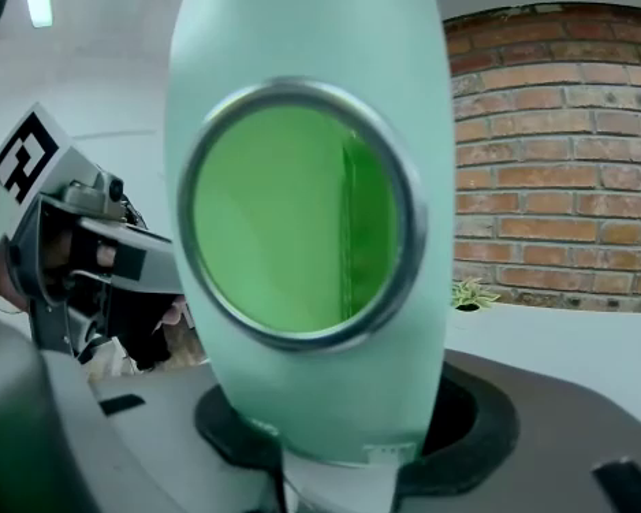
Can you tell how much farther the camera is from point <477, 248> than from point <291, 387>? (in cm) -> 35.1 cm
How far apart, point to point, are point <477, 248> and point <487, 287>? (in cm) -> 10.9 cm
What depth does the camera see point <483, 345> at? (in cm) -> 26.2 cm
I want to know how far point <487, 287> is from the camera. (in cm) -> 41.2 cm
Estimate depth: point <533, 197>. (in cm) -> 28.6 cm
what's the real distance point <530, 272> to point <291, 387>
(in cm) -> 55.5 cm
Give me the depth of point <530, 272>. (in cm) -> 32.5 cm
